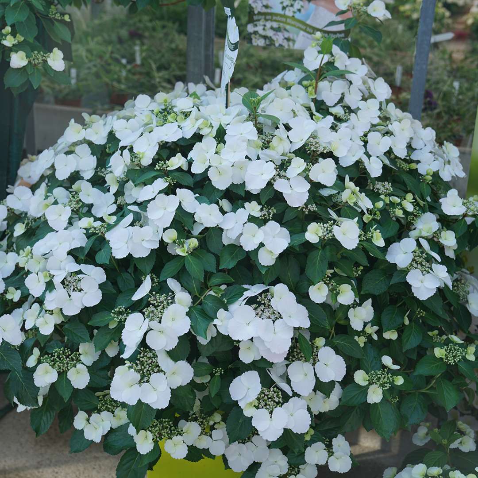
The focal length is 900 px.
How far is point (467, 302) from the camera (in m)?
1.54
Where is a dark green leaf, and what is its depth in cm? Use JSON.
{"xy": [42, 417], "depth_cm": 141.0}
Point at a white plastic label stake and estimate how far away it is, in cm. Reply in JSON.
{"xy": [229, 51], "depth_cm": 150.0}
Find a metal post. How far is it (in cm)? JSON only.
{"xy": [200, 44], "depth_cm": 200.3}
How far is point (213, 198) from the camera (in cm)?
141.7
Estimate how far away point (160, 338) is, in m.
1.29
